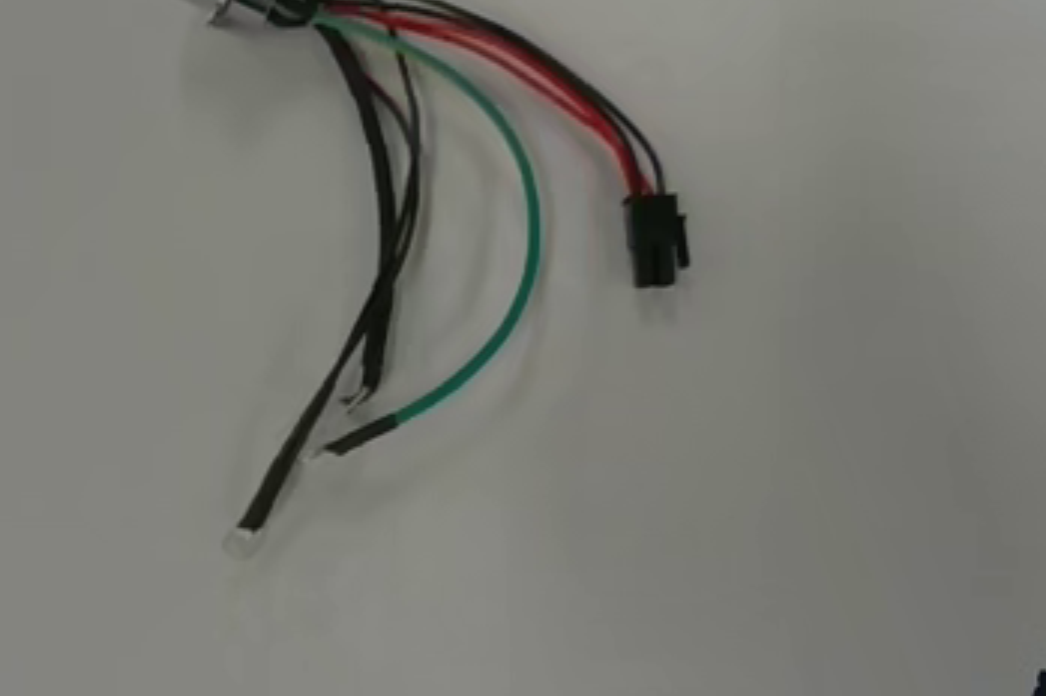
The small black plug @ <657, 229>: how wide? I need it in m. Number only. 0.016
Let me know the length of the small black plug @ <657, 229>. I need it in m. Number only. 0.026
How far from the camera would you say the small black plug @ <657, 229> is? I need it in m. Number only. 0.326
